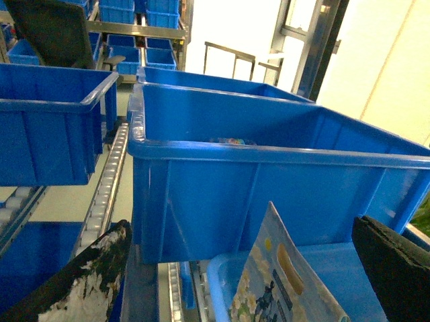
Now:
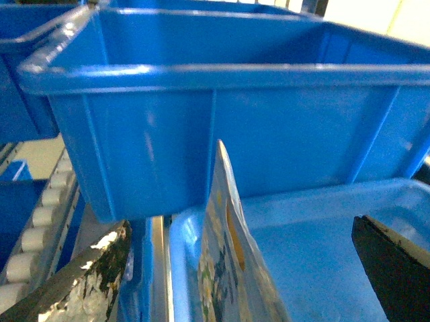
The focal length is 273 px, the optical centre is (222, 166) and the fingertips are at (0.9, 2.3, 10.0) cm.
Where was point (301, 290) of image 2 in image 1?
out of view
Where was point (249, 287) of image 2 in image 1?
[309, 303]
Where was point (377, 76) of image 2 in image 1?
[372, 160]
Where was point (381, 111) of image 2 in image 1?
[372, 185]
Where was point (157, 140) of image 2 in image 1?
[210, 198]
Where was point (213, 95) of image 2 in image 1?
[258, 168]
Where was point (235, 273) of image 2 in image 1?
[288, 298]
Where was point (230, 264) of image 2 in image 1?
[280, 294]
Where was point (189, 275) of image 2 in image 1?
[227, 312]
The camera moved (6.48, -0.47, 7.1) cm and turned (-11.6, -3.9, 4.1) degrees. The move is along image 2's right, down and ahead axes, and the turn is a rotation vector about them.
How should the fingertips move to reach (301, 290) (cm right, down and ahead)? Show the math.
Match in image 1: out of view, so can't triangulate
Depth by eye ≈ 26.4 cm
Right of the camera = (x − centre x) × depth / focal length = (301 − 222) × 26.4 / 273 = 7.6 cm
Down from the camera = (y − centre y) × depth / focal length = (290 − 166) × 26.4 / 273 = 12.0 cm
Offset = (right, down, depth) − fingertips = (7.6, 12.0, 26.4) − (0.9, 2.3, 10.0) = (6.7, 9.7, 16.4) cm
If I closed now, would that point be between the fingertips? no
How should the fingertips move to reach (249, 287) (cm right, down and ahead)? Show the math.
Match in image 1: (309, 303)
Lens distortion: small
Corrected for the turn = (309, 303) rotated by (11.6, 3.9, -4.1) degrees = (330, 235)
Disparity in x = 330 − 249 = 81 px
Pixels from centre = 330 − 222 = 108 px
Depth = (focal length × move right − pixels from centre × move ahead) / disparity = (273 × 6.48 − 108 × 7.1) / 81 = (1769.04 − 766.8) / 81 = 1002.24 / 81 = 12.4 cm
Right of the camera = (x − centre x) × depth / focal length = (249 − 222) × 12.4 / 273 = 1.2 cm
Down from the camera = (y − centre y) × depth / focal length = (287 − 166) × 12.4 / 273 = 5.5 cm
Offset = (right, down, depth) − fingertips = (1.2, 5.5, 12.4) − (0.9, 2.3, 10.0) = (0.3, 3.2, 2.4) cm
If I closed now, would that point be between the fingertips? no
